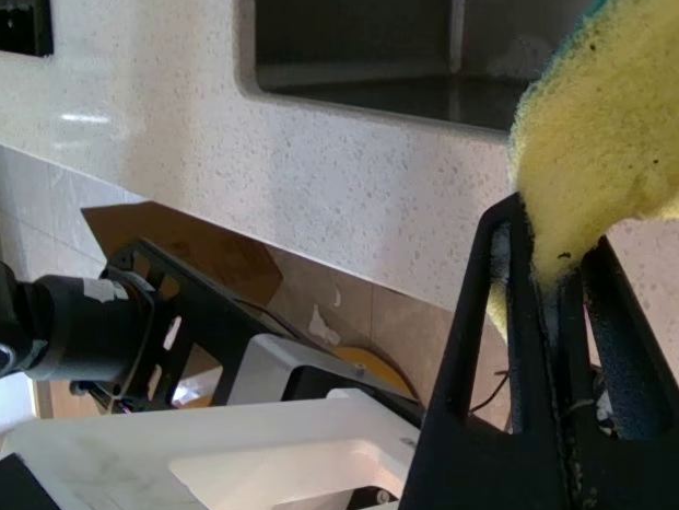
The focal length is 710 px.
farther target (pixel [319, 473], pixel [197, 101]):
Pixel [197, 101].
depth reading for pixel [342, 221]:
44.7 centimetres.
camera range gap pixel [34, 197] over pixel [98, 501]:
277.8 centimetres.
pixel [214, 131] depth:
53.2 centimetres.
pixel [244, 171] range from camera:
51.5 centimetres.
